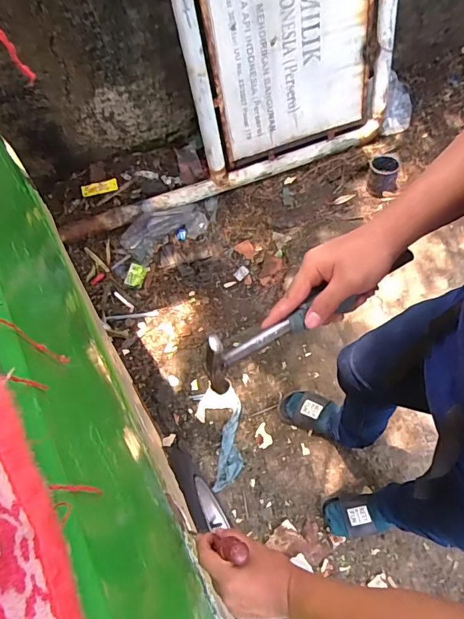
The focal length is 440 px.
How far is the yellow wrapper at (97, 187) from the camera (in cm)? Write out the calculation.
Endpoints: (81, 192), (118, 184)
Actual size ≈ 13.7 cm
Size in the image = √((118 - 81)² + (192 - 184)²) = 38 px
Distance from the camera = focal length × actual size / size in the image = 440 × 13.7 / 38 = 158.6 cm
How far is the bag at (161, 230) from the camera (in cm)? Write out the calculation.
Endpoints: (121, 248), (217, 199)
Actual size ≈ 37.3 cm
Size in the image = √((217 - 121)² + (248 - 199)²) = 108 px
Distance from the camera = focal length × actual size / size in the image = 440 × 37.3 / 108 = 152.0 cm
